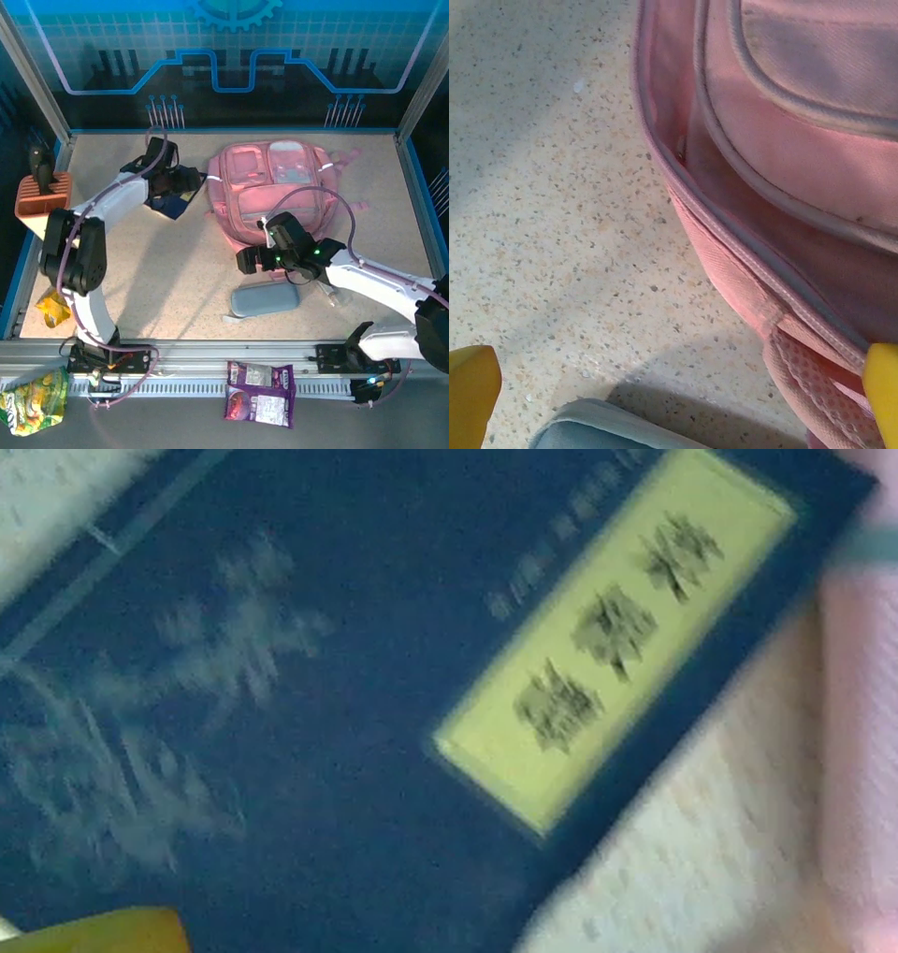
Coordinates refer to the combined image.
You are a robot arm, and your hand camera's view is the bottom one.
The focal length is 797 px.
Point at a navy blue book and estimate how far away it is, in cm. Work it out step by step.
Position in the image: (327, 729)
Edges: (141, 474), (608, 832)
Span in the image = √((608 - 141)² + (832 - 474)²) = 588 px
Real span ≈ 12.8 cm
Depth = focal length · real span / span in the image = 797 · 12.8 / 588 = 17.3 cm
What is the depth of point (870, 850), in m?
0.18
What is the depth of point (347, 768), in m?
0.17
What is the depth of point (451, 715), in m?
0.17
